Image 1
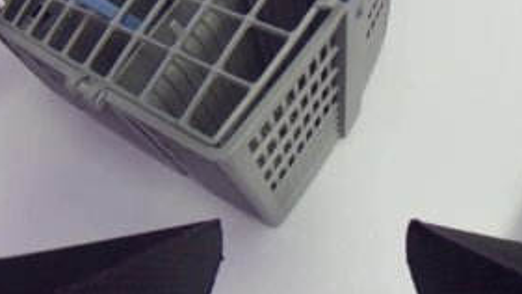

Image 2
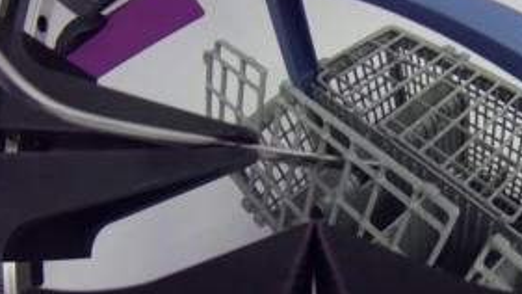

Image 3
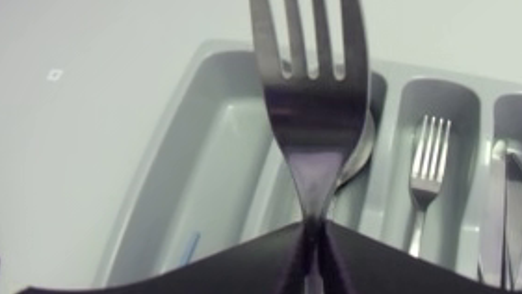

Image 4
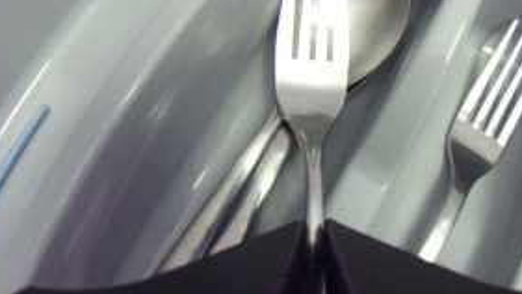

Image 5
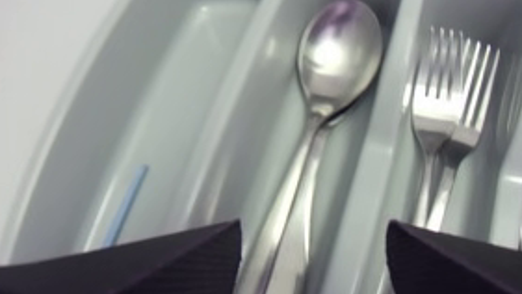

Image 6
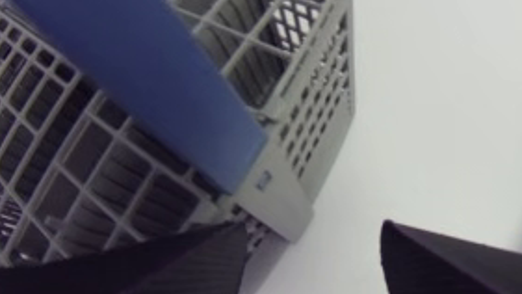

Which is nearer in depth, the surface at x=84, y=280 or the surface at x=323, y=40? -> The surface at x=84, y=280 is closer to the camera.
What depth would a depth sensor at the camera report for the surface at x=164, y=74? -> Roughly 73 millimetres.
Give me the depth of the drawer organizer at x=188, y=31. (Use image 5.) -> Depth: 264 millimetres.
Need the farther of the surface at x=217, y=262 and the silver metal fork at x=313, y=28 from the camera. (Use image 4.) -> It would be the silver metal fork at x=313, y=28.
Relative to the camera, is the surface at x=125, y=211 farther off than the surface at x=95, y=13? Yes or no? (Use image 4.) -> No
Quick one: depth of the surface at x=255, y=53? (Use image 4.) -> Maybe 155 millimetres.
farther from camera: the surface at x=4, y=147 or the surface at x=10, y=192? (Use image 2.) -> My answer is the surface at x=4, y=147.
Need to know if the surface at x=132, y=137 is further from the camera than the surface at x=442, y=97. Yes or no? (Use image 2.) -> No
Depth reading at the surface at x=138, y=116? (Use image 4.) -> Roughly 105 millimetres from the viewpoint.
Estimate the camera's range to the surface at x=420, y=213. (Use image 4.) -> It's roughly 138 millimetres from the lens.
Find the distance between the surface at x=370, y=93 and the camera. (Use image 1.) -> About 248 millimetres from the camera.
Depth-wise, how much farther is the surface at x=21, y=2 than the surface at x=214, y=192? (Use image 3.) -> Around 226 millimetres, I think.
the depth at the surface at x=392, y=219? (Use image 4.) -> Estimated at 136 millimetres.
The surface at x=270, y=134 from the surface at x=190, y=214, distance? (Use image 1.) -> Straight line: 118 millimetres.
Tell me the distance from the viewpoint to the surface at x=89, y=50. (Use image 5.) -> I'd estimate 204 millimetres.
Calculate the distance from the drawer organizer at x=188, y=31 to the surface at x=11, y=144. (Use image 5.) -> They're about 149 millimetres apart.
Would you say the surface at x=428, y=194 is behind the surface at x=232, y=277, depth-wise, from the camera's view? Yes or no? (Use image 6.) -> Yes
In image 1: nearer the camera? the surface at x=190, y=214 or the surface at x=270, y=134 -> That would be the surface at x=270, y=134.
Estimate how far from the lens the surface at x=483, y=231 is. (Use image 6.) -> The surface at x=483, y=231 sits about 196 millimetres away.
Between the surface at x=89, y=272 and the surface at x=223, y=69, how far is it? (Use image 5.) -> approx 192 millimetres
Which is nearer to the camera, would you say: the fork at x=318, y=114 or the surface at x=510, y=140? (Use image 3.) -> The nearer one is the fork at x=318, y=114.
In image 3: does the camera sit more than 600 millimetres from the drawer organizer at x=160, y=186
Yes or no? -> No
